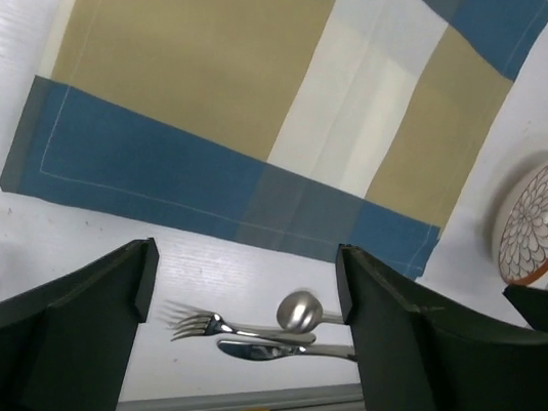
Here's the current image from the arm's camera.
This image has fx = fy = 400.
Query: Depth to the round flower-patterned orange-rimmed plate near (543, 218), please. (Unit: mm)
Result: Somewhere near 653 mm.
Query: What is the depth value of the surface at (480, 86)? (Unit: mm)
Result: About 474 mm from the camera.
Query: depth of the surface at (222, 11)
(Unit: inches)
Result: I'd say 11.7 in.
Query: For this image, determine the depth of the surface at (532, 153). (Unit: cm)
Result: The camera is 58.3 cm from the surface at (532, 153).
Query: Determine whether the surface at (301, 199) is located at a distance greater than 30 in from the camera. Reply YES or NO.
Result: NO
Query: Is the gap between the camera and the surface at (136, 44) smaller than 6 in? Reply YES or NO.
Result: NO
